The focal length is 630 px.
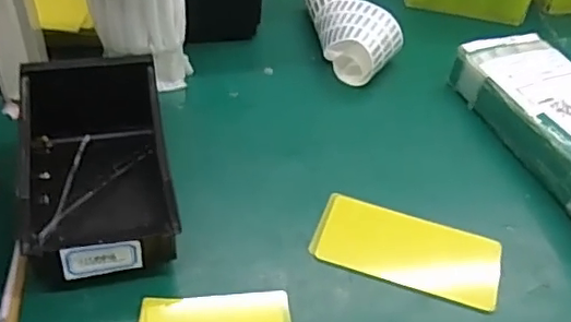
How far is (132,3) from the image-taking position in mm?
543

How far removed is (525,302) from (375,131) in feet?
0.696

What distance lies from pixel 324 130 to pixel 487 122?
0.526 ft

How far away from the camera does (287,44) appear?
2.263 feet

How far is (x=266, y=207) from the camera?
1.720 feet

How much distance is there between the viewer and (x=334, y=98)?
2.066 ft

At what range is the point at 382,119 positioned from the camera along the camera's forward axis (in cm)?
61.5

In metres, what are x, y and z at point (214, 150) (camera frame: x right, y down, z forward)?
(-0.065, -0.010, 0.571)

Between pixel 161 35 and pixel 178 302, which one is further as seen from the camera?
pixel 161 35

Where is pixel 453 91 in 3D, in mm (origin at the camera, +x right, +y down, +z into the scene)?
(174, -72, 651)

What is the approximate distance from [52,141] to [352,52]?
0.985 ft

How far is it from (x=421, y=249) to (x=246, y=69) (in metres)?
0.271

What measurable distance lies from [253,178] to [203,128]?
0.256ft

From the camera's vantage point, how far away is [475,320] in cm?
45.8

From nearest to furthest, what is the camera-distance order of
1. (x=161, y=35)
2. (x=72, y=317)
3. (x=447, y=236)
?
(x=72, y=317) < (x=447, y=236) < (x=161, y=35)

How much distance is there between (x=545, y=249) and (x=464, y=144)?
130mm

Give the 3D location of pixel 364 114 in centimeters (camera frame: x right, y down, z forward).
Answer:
(7.8, -4.6, 61.9)

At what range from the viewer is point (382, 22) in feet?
2.094

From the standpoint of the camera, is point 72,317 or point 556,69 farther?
point 556,69

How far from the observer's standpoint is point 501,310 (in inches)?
18.28

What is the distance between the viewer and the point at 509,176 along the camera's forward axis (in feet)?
1.863

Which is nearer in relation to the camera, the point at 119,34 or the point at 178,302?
the point at 178,302

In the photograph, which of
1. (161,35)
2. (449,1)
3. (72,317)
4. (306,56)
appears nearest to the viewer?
(72,317)
